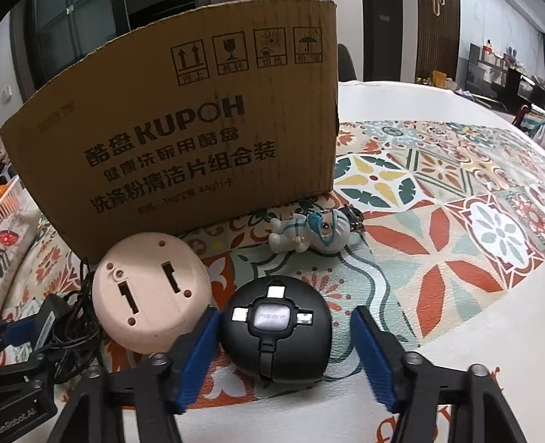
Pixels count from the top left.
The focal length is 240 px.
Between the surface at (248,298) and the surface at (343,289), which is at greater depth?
It would be the surface at (343,289).
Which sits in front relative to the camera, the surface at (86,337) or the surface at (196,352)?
That's the surface at (196,352).
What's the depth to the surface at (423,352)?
Estimated at 9.7 cm.
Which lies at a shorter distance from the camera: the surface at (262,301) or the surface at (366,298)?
It looks like the surface at (262,301) is nearer.
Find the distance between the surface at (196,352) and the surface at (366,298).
It comes to 9.7 cm.
